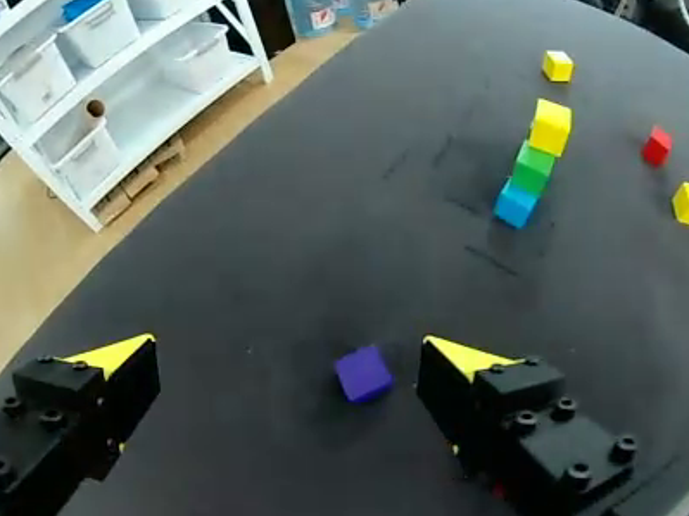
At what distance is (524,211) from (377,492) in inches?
9.49

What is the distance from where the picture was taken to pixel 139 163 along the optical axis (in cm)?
133.1

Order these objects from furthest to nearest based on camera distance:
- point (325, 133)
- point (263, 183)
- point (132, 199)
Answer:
point (132, 199) > point (325, 133) > point (263, 183)

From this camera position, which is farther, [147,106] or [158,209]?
[147,106]

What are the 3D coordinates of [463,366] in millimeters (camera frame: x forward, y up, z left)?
(92, -30, -33)

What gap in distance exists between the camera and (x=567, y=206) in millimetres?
300

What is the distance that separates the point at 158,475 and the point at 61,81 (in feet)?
4.381

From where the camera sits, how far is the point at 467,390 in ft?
0.281

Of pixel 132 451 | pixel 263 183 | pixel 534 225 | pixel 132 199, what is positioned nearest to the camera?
pixel 132 451

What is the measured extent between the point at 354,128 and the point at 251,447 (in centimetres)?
32.6

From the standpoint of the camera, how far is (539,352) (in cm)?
24.6

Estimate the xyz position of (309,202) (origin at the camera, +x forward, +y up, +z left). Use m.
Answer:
(0.339, 0.052, 0.032)

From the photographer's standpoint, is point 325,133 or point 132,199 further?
point 132,199

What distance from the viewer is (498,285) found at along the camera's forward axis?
0.910 ft

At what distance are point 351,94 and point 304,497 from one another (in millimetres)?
419

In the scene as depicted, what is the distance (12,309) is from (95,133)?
0.978m

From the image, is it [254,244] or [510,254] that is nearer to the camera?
[510,254]

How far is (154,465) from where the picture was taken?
23.1cm

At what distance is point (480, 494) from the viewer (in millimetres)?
204

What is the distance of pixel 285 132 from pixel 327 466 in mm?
338

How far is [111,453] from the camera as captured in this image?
66mm

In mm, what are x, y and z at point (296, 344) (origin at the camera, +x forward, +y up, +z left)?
(275, -67, 36)

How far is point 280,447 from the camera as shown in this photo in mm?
237
